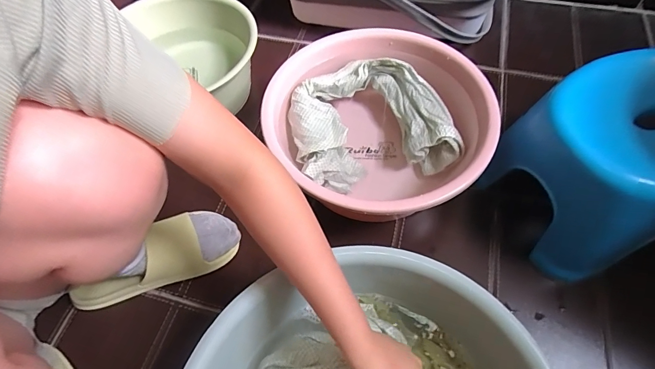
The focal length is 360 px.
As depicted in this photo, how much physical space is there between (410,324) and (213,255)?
30.5 centimetres

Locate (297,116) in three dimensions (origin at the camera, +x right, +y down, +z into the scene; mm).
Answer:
(-48, -108, 578)

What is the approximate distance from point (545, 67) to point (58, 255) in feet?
3.122

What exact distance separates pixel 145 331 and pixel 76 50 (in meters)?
0.479

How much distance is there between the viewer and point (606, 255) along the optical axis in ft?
1.572

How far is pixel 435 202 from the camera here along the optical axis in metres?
0.462

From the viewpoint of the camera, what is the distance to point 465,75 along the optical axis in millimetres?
584

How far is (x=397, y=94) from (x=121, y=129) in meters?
0.466

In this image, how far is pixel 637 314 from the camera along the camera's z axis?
1.996 ft

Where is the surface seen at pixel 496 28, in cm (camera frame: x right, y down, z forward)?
(37.0, -34.3, 79.7)

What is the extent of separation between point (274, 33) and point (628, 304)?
2.886ft

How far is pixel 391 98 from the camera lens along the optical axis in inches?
24.21

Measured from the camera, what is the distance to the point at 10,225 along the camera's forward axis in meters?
0.207

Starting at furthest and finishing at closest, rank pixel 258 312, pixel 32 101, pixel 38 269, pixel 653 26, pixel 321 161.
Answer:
1. pixel 653 26
2. pixel 321 161
3. pixel 258 312
4. pixel 38 269
5. pixel 32 101

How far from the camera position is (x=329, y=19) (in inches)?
33.39

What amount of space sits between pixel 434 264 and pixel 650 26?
876 millimetres

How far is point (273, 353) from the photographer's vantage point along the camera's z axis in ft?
1.520

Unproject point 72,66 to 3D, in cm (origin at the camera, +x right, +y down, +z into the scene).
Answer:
(-13.8, -6.4, 19.7)

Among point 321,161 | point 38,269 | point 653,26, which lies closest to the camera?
point 38,269

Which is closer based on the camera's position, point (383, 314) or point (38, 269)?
point (38, 269)

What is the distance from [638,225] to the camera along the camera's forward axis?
0.440 metres

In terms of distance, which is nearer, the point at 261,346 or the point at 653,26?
the point at 261,346

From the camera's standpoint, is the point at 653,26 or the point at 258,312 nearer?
the point at 258,312
